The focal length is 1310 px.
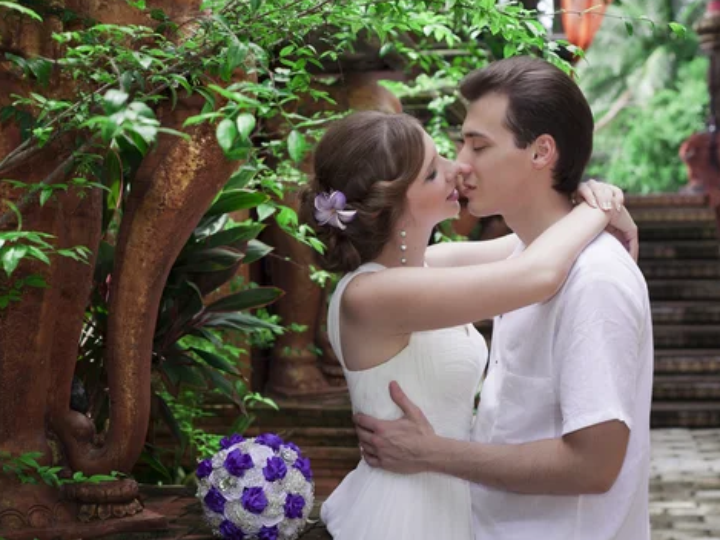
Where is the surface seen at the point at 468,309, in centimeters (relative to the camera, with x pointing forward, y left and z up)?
(256, -21, -8)

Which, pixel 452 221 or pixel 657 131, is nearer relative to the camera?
pixel 452 221

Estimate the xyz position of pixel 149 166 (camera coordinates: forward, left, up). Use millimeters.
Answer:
(3346, 537, 265)

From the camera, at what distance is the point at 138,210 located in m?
3.36

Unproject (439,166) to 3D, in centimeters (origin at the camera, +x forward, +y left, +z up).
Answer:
(288, -17, 23)

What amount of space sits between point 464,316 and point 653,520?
193 inches

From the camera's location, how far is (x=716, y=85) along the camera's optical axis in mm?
16300

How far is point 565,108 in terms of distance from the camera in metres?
2.61

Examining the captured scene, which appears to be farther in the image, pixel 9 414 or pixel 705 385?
pixel 705 385

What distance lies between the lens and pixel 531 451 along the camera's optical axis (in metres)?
2.53

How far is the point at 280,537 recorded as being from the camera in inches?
119

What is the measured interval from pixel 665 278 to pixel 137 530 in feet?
32.9

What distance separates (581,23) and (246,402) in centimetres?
828

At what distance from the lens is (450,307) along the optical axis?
258 cm

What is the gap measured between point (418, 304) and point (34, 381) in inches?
44.3

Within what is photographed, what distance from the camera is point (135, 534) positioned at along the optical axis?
331cm

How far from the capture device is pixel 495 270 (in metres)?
2.52

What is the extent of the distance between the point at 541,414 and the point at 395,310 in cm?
36

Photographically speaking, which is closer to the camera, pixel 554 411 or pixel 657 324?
pixel 554 411

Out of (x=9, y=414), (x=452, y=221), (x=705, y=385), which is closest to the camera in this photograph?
(x=9, y=414)

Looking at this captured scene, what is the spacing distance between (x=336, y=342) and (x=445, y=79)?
404 cm

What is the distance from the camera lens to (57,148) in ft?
9.98

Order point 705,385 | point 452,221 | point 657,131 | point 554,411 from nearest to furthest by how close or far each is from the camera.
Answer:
point 554,411, point 452,221, point 705,385, point 657,131
